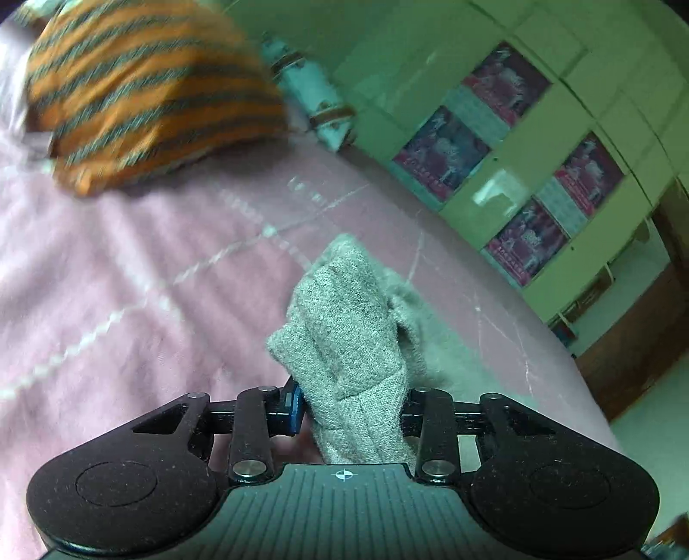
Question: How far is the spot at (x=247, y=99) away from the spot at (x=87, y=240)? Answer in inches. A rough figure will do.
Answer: Roughly 9 inches

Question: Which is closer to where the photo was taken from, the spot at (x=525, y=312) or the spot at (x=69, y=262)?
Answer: The spot at (x=69, y=262)

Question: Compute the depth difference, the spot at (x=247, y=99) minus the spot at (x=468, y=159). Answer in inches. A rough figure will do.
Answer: Roughly -51 inches

